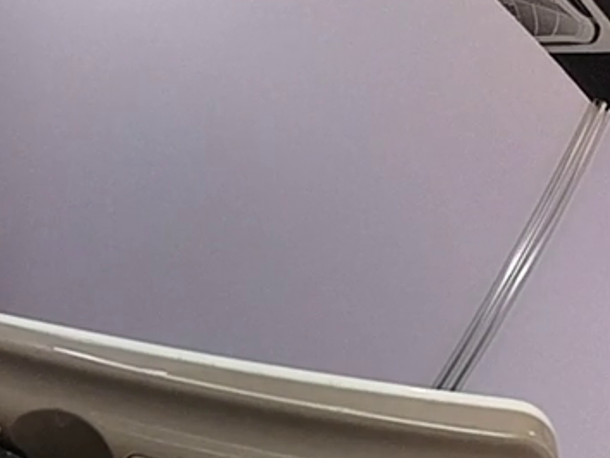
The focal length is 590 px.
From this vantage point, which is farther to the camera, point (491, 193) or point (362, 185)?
point (491, 193)

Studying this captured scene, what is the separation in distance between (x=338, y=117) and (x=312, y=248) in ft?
0.58

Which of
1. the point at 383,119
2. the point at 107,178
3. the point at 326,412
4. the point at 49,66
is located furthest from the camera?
the point at 383,119

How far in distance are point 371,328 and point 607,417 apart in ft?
1.18

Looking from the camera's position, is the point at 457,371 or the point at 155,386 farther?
the point at 457,371

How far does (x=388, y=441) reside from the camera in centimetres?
9.2

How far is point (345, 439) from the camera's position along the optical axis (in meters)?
0.09

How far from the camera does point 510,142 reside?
86.8cm

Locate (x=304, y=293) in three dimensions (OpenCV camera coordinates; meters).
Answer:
(-0.001, 0.087, 0.789)

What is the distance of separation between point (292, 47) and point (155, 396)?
66.3 cm

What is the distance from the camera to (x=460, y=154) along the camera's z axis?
83.6cm

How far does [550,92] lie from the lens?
0.88 metres

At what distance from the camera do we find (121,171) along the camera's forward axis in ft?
2.19

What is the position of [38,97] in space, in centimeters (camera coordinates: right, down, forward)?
(-30.1, -15.4, 61.2)

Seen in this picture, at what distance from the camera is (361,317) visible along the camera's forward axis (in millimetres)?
831

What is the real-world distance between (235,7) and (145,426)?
25.73 inches

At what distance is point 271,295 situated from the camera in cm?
77.2

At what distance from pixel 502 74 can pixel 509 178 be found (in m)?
0.16

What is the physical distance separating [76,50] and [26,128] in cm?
10.5

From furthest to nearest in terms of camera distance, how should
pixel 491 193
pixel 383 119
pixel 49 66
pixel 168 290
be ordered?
pixel 491 193 > pixel 383 119 > pixel 168 290 > pixel 49 66

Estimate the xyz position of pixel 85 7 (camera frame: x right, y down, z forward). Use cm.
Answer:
(-24.8, -25.6, 60.9)

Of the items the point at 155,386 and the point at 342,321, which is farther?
the point at 342,321

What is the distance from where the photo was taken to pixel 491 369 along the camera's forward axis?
86.8 cm
